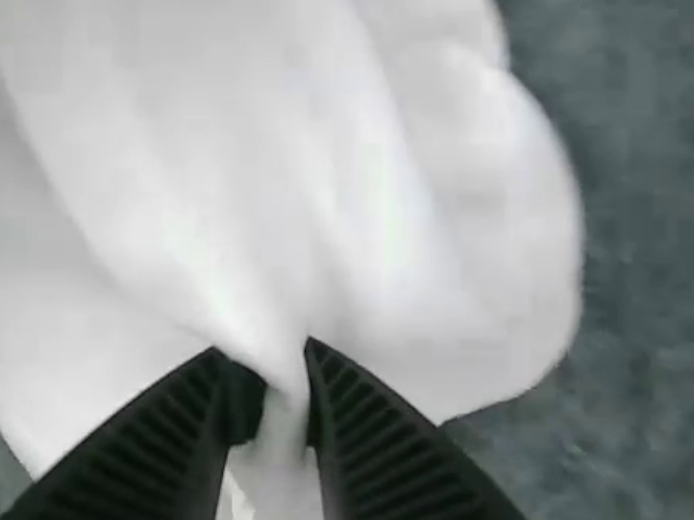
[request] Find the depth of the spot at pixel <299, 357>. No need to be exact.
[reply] I'd say 13 cm.
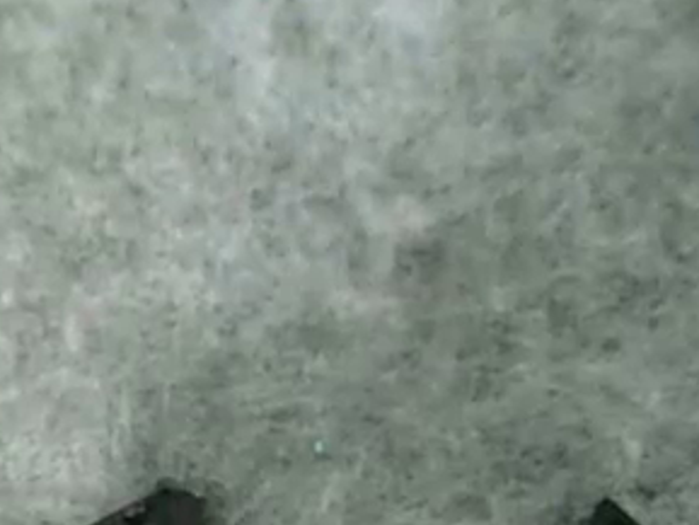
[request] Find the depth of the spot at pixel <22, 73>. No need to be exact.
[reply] I'd say 11 cm.
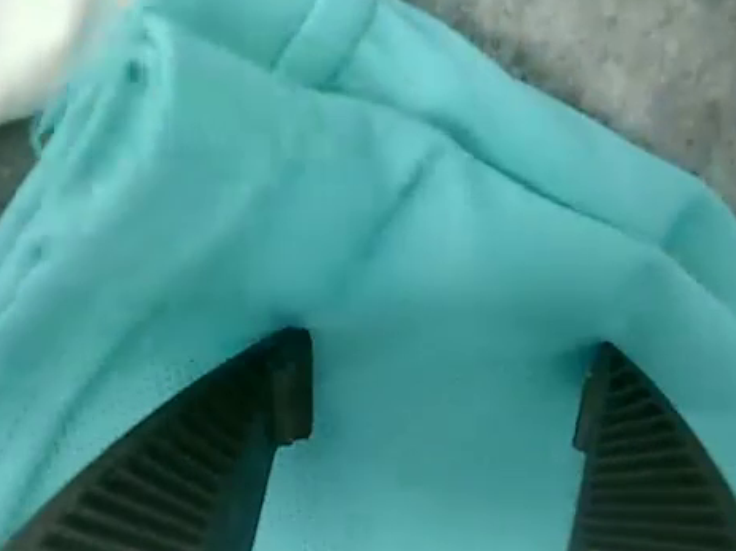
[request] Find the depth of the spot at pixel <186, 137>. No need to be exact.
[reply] I'd say 10 cm.
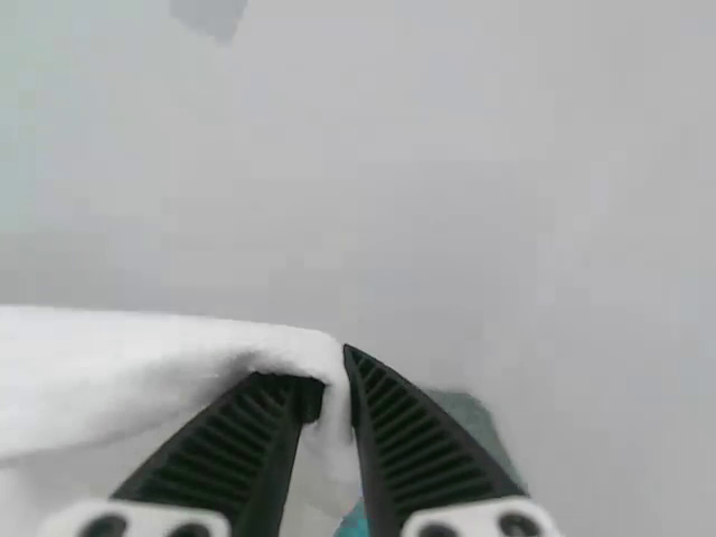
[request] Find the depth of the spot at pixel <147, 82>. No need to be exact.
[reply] I'd say 46 cm.
